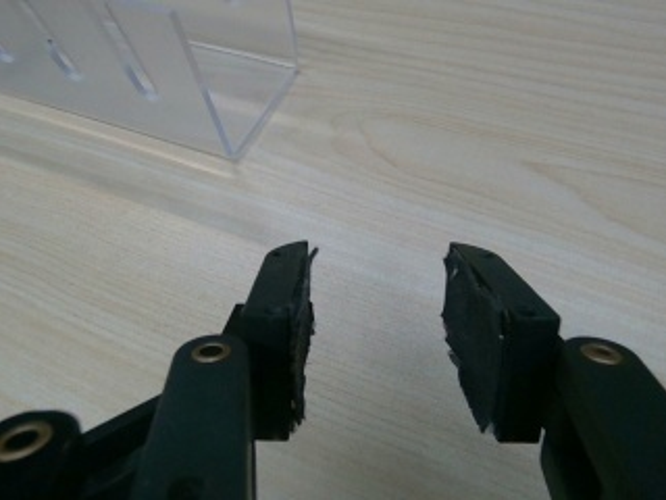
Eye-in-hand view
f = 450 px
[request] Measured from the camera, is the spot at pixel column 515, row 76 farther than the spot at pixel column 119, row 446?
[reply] Yep
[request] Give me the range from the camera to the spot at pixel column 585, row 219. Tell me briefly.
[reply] Around 168 millimeters.
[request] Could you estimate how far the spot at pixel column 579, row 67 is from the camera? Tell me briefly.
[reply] Somewhere near 209 millimeters.
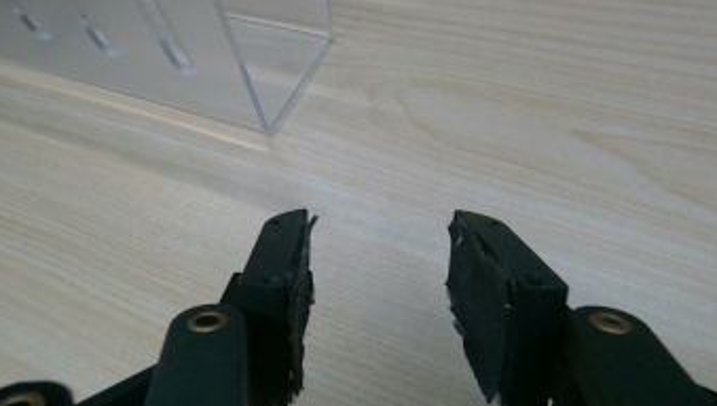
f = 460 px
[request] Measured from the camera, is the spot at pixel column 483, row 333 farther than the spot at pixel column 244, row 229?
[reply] Nope
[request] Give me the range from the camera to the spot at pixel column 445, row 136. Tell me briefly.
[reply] Around 186 millimeters.
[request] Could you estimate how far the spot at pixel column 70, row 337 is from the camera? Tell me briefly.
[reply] Somewhere near 153 millimeters.
